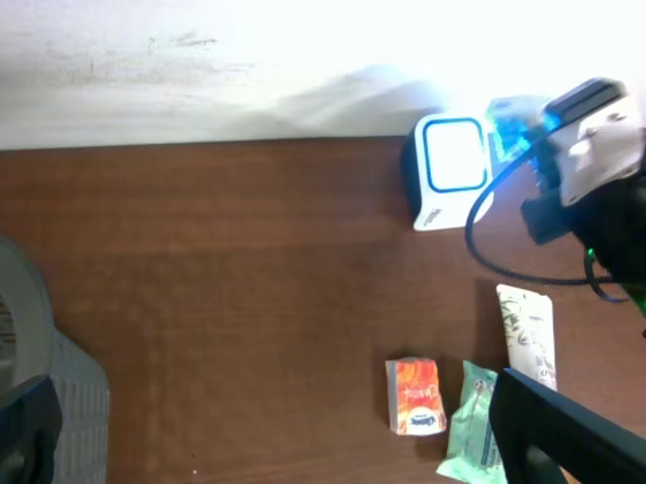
end effector lateral offset to the packet at (416, 409) (inches; use signs: + is left): -5.7
end effector to the packet at (416, 409) axial (inches): 10.4
the packet at (416, 409) up/down offset (gripper frame) (inches; use signs: + is down): 11.3
